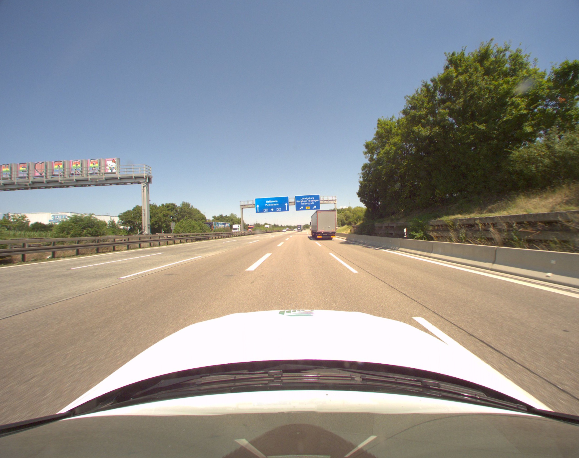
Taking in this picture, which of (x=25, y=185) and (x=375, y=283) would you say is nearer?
(x=375, y=283)

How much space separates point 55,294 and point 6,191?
3046 cm

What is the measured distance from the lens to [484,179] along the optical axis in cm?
1154

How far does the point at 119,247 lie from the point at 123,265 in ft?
36.8

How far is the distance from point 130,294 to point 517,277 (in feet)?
34.7

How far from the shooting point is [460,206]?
1268cm

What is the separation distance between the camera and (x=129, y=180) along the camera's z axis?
21.9 m

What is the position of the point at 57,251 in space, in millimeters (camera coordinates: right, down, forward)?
(-13432, 1309, 12327)

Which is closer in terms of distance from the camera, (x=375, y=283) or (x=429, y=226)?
(x=375, y=283)

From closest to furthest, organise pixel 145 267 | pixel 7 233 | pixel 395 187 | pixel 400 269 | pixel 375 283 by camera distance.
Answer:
pixel 375 283, pixel 400 269, pixel 145 267, pixel 7 233, pixel 395 187

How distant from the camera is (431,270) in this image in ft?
24.9

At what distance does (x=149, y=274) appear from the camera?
25.3ft

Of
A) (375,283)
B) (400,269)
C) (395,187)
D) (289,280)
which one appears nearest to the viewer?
(375,283)

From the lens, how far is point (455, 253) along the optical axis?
953 cm

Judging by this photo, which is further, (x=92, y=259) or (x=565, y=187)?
(x=92, y=259)

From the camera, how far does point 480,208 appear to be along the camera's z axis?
10930mm

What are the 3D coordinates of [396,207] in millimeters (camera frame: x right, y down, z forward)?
(9985, -1959, 20929)

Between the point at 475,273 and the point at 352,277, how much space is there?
161 inches

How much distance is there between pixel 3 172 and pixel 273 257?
32.9 meters

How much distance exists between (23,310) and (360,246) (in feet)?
59.7

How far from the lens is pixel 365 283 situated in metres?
6.02

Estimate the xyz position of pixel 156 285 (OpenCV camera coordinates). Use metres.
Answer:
(-3.89, 1.60, 6.14)

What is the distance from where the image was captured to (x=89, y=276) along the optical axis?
7.35 m
